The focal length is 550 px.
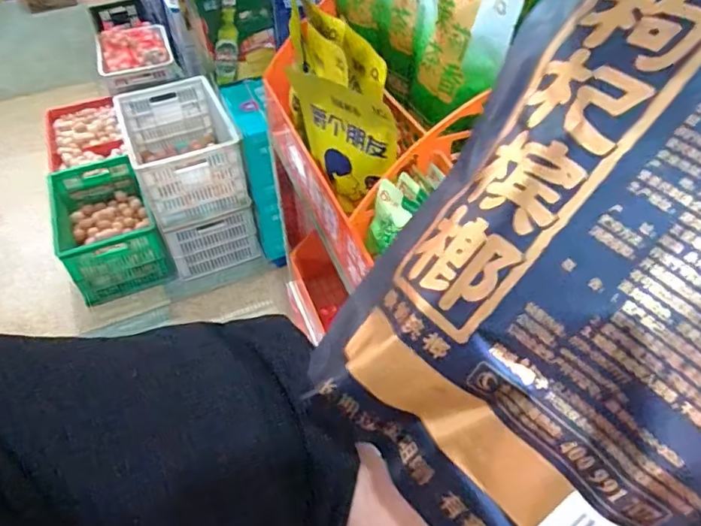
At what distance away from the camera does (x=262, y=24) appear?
1620 mm

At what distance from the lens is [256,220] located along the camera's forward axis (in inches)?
73.26

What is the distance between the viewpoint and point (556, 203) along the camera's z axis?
0.508ft

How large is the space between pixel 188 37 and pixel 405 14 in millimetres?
1870

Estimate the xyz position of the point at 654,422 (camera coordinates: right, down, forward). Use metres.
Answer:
(0.078, 0.041, 0.140)

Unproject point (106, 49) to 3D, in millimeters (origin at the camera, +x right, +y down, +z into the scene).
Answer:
(-1127, -985, 2523)

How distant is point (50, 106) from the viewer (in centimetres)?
246.2

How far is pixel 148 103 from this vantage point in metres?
1.876

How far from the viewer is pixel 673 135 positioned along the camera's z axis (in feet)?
0.484

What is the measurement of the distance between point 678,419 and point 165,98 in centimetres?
196.9

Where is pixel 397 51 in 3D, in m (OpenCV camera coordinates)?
(0.057, -0.256, 0.660)

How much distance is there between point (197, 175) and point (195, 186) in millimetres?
43

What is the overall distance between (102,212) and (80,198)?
0.088 meters

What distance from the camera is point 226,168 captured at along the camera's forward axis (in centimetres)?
170.4

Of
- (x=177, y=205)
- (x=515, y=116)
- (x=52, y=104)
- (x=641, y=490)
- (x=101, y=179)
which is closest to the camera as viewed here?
(x=641, y=490)

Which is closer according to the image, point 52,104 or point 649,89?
point 649,89

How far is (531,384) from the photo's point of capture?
0.500 feet

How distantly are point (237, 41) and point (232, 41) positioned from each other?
0.015 meters

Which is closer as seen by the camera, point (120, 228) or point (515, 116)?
point (515, 116)

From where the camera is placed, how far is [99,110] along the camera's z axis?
2337 millimetres

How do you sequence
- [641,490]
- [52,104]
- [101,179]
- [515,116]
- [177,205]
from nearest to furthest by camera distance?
[641,490] → [515,116] → [177,205] → [101,179] → [52,104]

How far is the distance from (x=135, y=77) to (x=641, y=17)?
266.5cm

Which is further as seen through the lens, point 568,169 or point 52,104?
point 52,104
